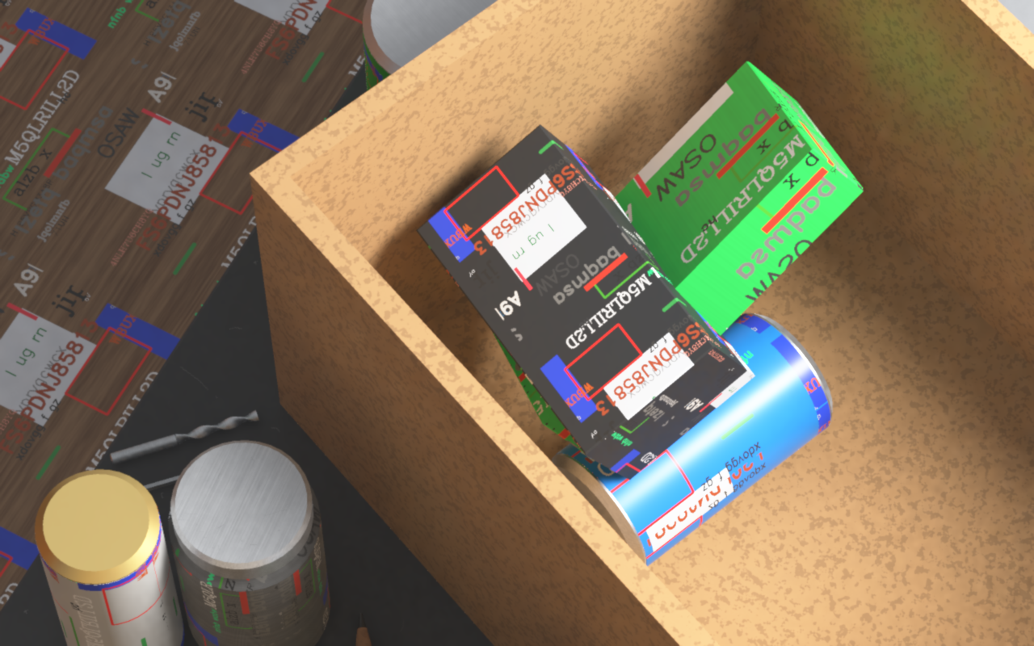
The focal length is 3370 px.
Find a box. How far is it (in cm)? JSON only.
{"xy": [582, 304], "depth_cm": 146.5}
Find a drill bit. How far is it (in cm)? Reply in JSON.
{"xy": [178, 438], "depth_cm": 158.7}
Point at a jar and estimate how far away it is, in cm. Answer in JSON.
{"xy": [249, 548], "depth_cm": 143.4}
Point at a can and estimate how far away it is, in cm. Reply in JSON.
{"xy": [713, 445], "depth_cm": 152.0}
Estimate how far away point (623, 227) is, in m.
1.475
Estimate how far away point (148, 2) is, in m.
2.698
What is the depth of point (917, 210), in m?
1.608
